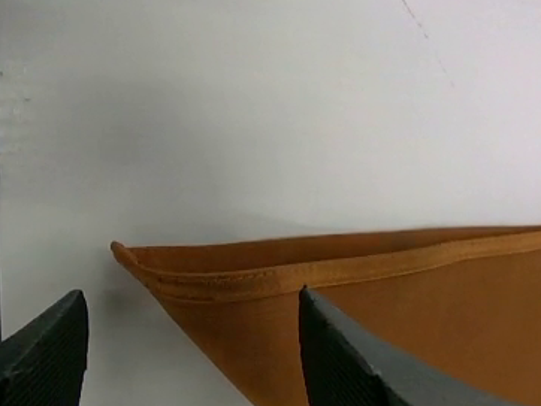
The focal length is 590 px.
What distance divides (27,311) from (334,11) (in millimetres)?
142

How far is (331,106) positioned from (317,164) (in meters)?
0.021

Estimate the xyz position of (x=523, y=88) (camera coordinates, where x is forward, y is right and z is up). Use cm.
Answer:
(27.2, 11.0, 5.0)

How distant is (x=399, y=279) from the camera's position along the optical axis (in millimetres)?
220

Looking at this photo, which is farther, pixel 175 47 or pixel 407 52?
pixel 407 52

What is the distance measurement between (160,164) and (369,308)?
0.092 m

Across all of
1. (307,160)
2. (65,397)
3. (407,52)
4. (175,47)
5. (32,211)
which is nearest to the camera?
(65,397)

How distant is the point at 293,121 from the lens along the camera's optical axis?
0.648 feet

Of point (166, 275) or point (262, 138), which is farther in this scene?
point (262, 138)

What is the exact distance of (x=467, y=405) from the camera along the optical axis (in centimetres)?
8.2

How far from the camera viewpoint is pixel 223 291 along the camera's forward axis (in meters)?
0.175

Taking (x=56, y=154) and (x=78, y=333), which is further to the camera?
(x=56, y=154)

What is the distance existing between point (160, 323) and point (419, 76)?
13.8cm

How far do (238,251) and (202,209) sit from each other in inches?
0.69

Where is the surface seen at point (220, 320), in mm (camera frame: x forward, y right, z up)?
(176, -15, -35)

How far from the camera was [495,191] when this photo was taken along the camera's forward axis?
258 millimetres

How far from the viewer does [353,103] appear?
0.213 m

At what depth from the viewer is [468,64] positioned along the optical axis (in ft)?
0.822

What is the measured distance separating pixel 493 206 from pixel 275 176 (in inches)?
4.42

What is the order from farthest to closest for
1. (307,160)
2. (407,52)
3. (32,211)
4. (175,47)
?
(407,52)
(307,160)
(175,47)
(32,211)

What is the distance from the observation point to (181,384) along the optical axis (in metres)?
0.170

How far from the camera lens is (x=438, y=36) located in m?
0.240

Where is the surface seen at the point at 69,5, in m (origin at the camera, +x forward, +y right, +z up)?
(0.154, -0.054, 0.054)
